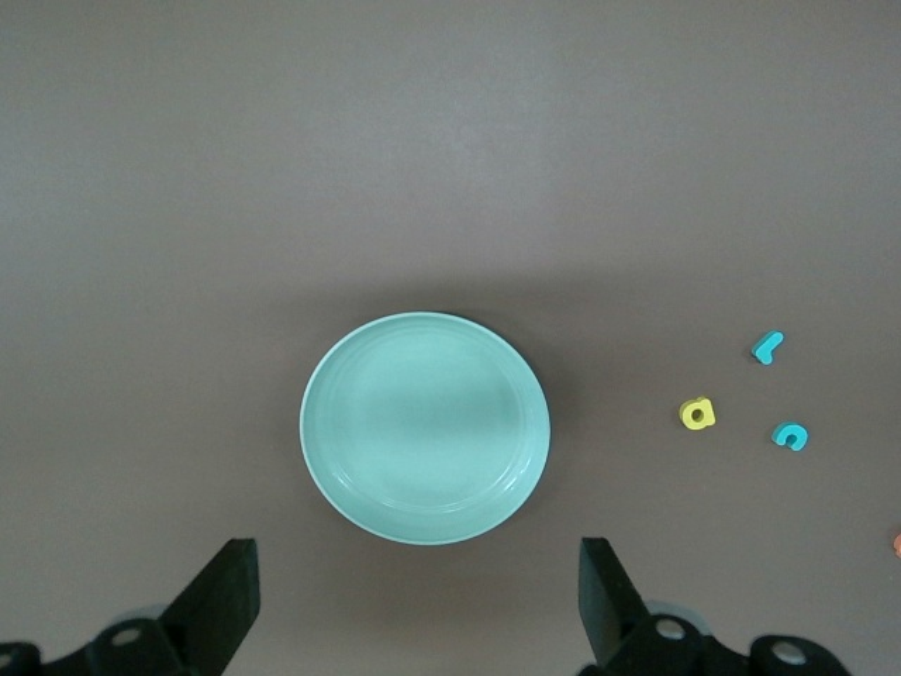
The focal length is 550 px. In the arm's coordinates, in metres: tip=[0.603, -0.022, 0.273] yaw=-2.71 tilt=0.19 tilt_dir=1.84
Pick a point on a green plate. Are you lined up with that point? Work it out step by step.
Green plate: pixel (427, 421)
Spot straight below the gripper: (452, 330)
Error right in the image ≈ -0.022 m
Error up in the image ≈ -0.078 m
Image right, in the arm's axes = (cos(yaw), sin(yaw)) = (cos(-2.71), sin(-2.71)) = (-0.908, -0.418)
Image up, in the arm's axes = (-sin(yaw), cos(yaw)) = (0.418, -0.908)
Move = error right × image right + error up × image up = -0.022 × (-0.908, -0.418) + (-0.078) × (0.418, -0.908) = (-0.013, 0.080) m
Target = tip + move = (0.603, -0.022) + (-0.013, 0.080) = (0.590, 0.058) m
Distance to move = √((-0.013)² + 0.080²) = 0.081 m
Lined up (within 0.02 m)? 0.081 ≥ 0.02, so no
